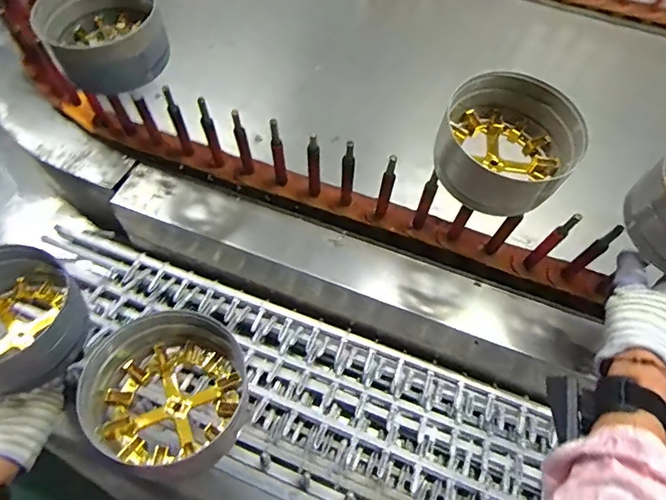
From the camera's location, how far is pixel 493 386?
27.78 inches

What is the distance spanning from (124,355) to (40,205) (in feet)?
2.055

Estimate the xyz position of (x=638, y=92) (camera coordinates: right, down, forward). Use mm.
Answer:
(645, -331, 986)

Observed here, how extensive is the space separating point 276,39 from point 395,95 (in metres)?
0.339

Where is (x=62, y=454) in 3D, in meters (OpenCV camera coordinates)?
(-0.368, 0.278, 0.635)

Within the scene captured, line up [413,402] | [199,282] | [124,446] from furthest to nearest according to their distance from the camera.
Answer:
[199,282] → [413,402] → [124,446]

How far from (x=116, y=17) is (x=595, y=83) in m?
0.950

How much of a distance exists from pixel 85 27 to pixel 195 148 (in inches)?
8.19

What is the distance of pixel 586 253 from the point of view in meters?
0.579

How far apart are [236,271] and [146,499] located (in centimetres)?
37.3

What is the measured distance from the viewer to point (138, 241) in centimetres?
80.5

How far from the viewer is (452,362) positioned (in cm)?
70.7

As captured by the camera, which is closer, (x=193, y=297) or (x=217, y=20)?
(x=193, y=297)

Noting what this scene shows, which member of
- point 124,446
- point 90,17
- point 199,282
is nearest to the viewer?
point 124,446

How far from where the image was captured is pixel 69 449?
637mm

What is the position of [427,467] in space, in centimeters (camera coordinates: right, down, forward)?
(12.9, 29.9, 64.4)

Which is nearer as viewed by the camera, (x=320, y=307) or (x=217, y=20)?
(x=320, y=307)

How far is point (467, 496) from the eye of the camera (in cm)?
64.7

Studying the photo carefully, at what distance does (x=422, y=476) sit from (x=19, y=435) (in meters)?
0.490

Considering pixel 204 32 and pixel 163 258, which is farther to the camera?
pixel 204 32

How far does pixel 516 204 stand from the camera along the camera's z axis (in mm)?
480

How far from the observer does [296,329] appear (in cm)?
74.4

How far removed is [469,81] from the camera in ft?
1.591
